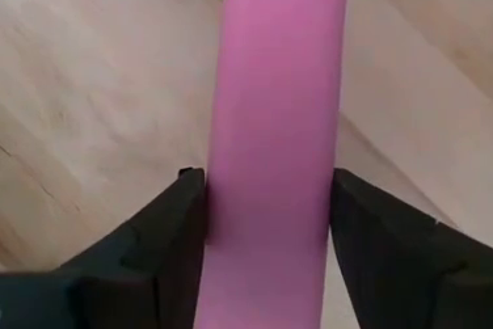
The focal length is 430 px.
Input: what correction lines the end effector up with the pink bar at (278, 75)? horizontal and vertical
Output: right by 0.1cm / up by 3.1cm
